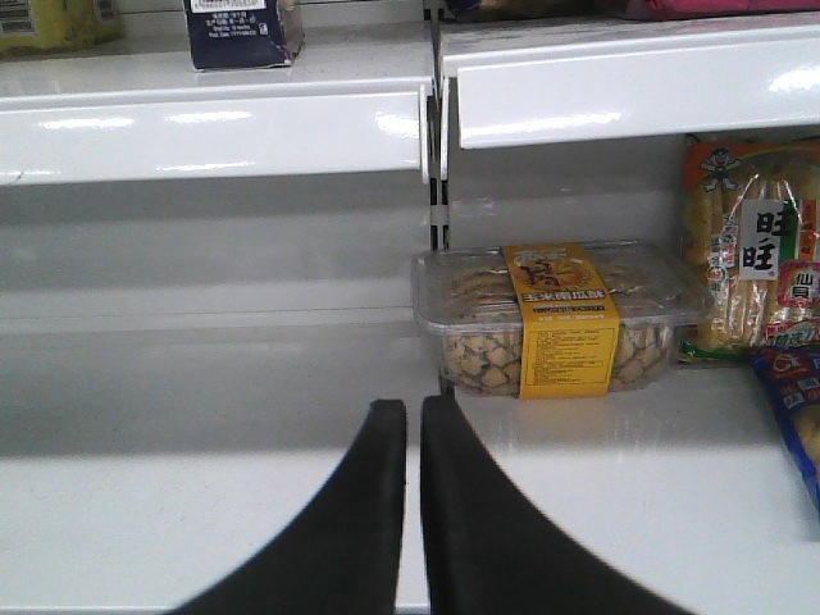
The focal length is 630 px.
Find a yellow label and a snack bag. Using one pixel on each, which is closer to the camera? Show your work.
Yellow label: at (568, 306), depth ≈ 49.9 cm
Snack bag: at (752, 192), depth ≈ 55.0 cm
Depths: 49.9 < 55.0
Closer: yellow label
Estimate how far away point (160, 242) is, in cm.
65.0
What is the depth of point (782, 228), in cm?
55.0
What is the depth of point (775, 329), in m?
0.563
